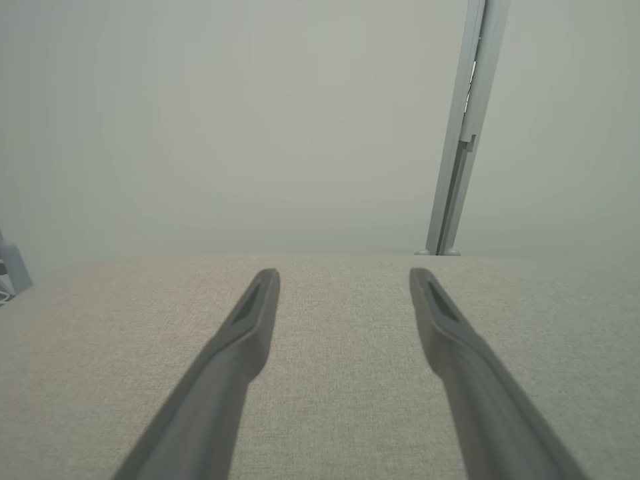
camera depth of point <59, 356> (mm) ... 284
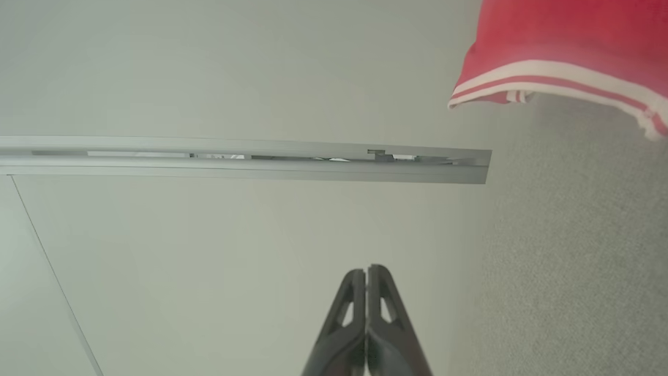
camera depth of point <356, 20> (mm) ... 582
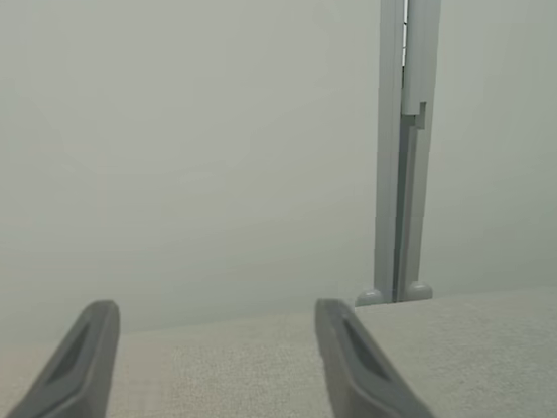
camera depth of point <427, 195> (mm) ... 707
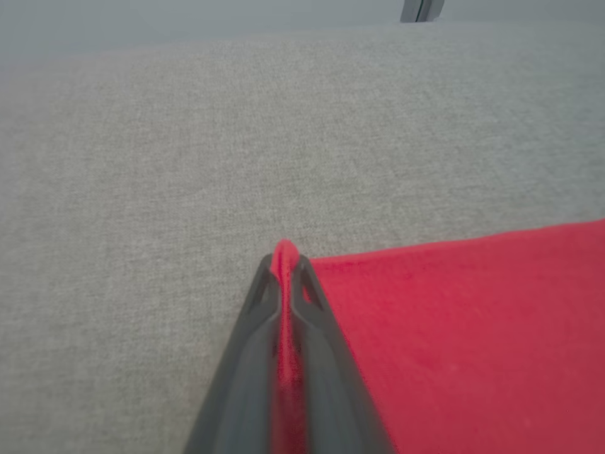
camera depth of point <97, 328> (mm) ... 97
